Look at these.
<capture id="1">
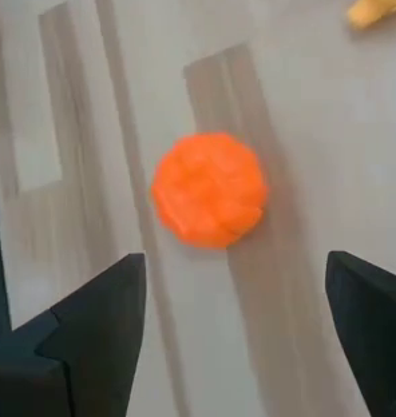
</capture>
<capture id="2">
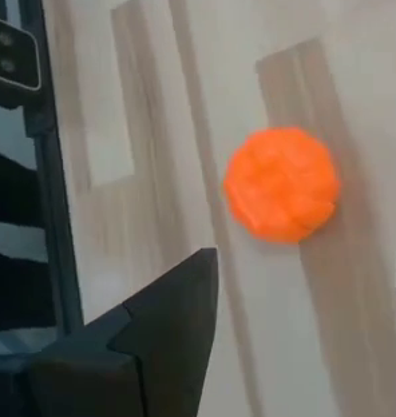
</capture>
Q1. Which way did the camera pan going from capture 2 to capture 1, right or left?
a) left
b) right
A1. b

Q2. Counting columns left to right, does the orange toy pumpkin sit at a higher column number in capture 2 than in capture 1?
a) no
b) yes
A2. b

